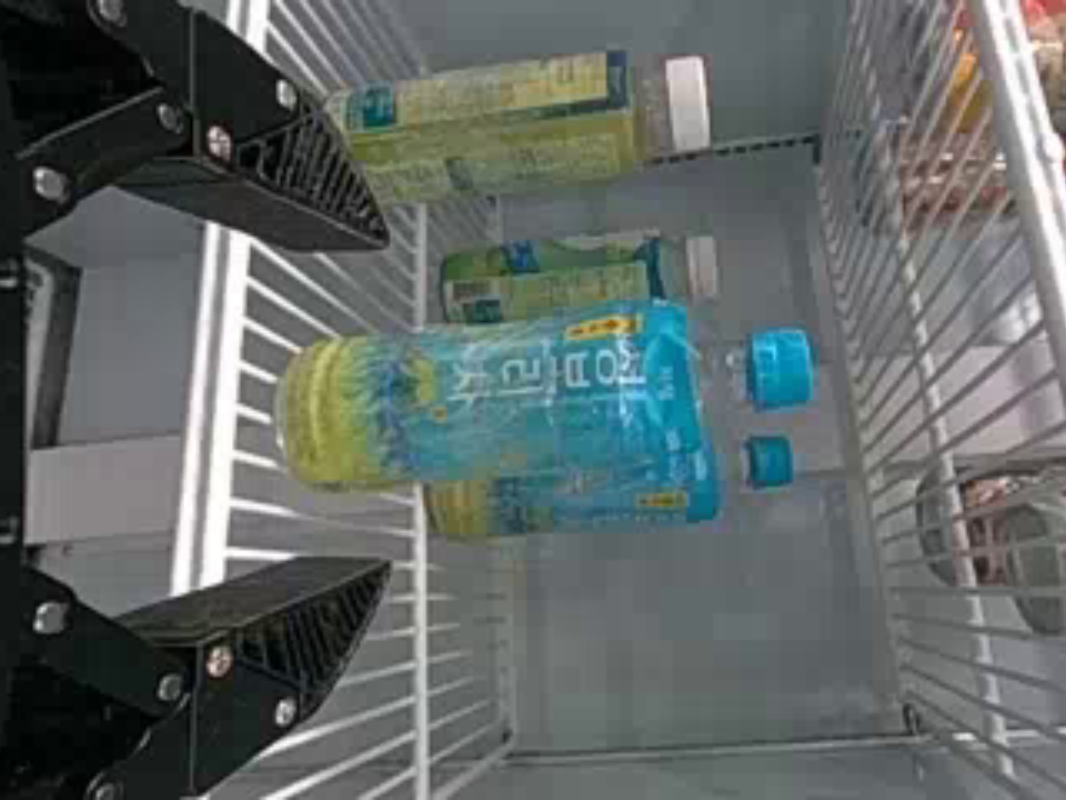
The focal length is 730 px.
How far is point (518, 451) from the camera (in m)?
0.273
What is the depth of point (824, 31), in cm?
49.0
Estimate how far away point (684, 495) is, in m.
0.397
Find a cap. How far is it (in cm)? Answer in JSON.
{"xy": [777, 348], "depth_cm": 27.6}
